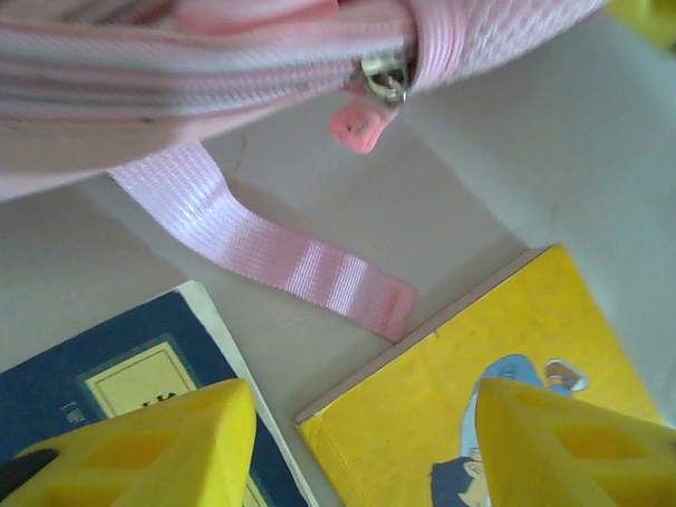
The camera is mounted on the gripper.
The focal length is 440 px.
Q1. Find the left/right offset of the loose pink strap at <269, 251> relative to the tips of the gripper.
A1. My estimate is 4.0 cm to the left.

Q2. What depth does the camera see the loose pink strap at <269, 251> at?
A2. Maybe 18.8 cm.

